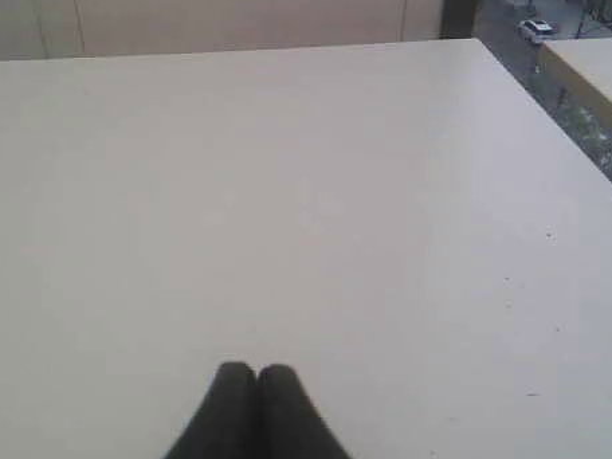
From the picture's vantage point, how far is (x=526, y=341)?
1.176 feet

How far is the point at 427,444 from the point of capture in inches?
11.91

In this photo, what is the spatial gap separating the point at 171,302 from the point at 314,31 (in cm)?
76.3

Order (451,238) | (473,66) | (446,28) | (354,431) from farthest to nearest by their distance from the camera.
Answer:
(446,28), (473,66), (451,238), (354,431)

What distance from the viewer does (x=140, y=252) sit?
16.39 inches

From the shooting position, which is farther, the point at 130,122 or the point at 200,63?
the point at 200,63

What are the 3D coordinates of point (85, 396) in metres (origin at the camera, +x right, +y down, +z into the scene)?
(-0.109, 0.082, 0.319)

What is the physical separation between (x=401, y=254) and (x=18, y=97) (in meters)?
0.415

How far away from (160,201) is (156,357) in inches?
6.13

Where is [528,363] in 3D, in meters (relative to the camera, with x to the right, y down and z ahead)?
(0.112, 0.068, 0.346)

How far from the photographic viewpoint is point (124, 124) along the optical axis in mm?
572

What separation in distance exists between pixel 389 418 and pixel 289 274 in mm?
118

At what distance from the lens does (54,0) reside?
953 millimetres

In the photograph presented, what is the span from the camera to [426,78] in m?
0.657

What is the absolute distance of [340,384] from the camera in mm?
330

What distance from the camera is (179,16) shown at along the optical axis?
996mm

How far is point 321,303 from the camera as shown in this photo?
0.379m

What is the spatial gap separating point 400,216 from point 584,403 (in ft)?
0.566

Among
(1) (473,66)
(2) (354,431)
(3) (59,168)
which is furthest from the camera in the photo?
(1) (473,66)

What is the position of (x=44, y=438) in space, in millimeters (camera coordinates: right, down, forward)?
(-121, 96, 298)

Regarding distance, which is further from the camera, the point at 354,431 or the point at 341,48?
the point at 341,48

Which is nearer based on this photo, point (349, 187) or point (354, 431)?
point (354, 431)

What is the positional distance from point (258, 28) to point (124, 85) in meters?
0.433
